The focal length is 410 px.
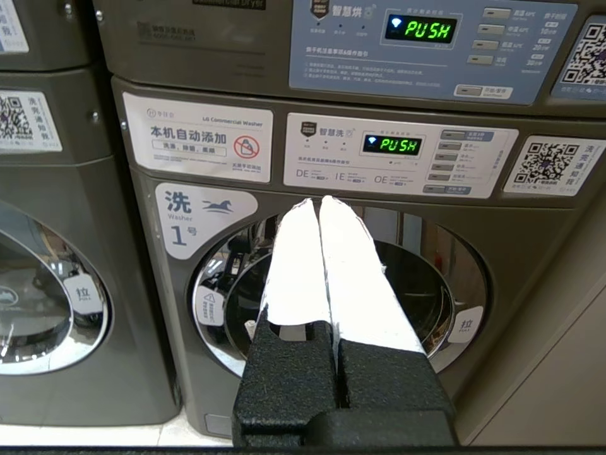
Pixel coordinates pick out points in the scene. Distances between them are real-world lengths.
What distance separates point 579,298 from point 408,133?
48.4 centimetres

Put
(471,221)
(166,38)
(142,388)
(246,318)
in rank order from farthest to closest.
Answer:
(142,388), (246,318), (471,221), (166,38)

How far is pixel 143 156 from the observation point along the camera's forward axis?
549 millimetres

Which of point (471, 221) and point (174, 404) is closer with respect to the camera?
point (471, 221)

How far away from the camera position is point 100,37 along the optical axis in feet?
1.65

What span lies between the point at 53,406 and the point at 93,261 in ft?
1.91

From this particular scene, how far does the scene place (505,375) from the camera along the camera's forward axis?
3.015ft

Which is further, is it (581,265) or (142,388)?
(142,388)

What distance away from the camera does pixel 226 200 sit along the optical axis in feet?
1.90

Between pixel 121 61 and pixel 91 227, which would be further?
pixel 91 227

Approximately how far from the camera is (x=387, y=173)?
540 mm

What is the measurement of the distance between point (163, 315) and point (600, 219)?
83.2 cm

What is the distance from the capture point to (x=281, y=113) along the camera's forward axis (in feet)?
1.61

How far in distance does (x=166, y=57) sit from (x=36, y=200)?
1.093 feet

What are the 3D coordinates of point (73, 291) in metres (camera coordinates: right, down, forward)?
(-0.428, 0.118, 0.743)

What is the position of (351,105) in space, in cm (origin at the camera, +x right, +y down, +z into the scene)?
(5.6, -14.2, 48.5)

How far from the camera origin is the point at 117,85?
498 mm

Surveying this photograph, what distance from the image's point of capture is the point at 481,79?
46.1cm

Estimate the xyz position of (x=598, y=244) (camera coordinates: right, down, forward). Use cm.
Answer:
(47.1, 2.8, 67.2)

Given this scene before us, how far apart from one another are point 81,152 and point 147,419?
0.83 meters

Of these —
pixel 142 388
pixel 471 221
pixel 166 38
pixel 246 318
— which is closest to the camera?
pixel 166 38

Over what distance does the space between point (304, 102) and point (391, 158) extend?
0.435 ft

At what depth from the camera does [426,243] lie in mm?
639
